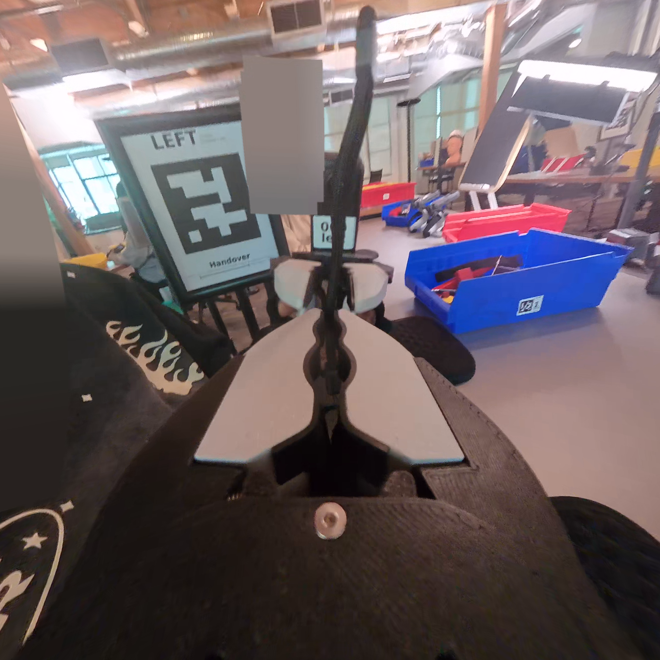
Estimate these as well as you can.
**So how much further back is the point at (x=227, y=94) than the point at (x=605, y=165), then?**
2.84 meters

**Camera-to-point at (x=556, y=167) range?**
2.46 meters

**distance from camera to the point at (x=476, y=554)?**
0.05 meters

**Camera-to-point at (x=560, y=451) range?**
0.28 meters

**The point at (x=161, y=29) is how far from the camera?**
3.77 meters

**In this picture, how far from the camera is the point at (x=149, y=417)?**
0.27 meters

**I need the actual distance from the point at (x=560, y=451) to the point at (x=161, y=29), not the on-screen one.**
6.03 meters

